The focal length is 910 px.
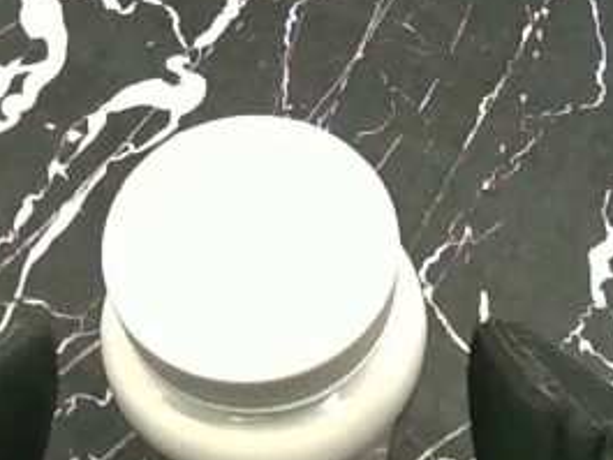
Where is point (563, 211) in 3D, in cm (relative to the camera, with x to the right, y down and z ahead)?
(6.2, -0.4, 21.9)

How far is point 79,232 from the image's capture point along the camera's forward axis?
0.22 m

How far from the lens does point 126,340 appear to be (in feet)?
0.43

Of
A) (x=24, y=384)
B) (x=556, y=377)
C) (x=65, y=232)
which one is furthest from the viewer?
(x=65, y=232)

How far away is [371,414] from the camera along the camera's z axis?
130 mm

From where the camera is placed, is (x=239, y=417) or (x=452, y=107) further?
(x=452, y=107)

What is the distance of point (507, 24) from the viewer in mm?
248

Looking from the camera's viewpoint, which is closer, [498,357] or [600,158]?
[498,357]

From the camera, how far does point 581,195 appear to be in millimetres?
221

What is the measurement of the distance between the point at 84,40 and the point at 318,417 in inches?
6.20

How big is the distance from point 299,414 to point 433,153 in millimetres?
117

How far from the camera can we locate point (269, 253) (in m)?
0.12

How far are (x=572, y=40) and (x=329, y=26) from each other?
0.07 meters

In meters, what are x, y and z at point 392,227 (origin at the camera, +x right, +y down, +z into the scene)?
(0.011, 0.000, 0.118)

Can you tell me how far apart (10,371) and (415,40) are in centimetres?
15.5

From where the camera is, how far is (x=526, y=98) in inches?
9.28

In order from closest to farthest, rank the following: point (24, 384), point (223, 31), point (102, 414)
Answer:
1. point (24, 384)
2. point (102, 414)
3. point (223, 31)

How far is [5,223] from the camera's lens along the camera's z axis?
0.724 ft

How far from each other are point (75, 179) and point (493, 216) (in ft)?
0.34

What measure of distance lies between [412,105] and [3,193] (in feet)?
0.35

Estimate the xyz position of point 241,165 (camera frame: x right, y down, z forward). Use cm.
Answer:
(-0.9, -0.9, 12.3)

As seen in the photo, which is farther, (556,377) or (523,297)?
(523,297)

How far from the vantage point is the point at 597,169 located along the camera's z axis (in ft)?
0.74
